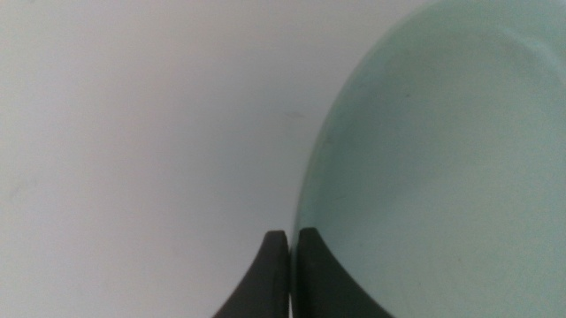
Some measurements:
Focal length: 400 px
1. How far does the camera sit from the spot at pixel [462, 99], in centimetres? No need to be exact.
19 centimetres
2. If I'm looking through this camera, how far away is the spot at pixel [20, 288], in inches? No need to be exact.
9 inches
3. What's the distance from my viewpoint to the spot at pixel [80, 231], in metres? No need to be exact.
0.22 metres
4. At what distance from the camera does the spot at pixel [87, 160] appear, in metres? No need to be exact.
0.23 metres
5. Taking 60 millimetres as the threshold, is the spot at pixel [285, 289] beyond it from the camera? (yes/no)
Yes
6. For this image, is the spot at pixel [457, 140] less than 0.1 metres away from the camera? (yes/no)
No
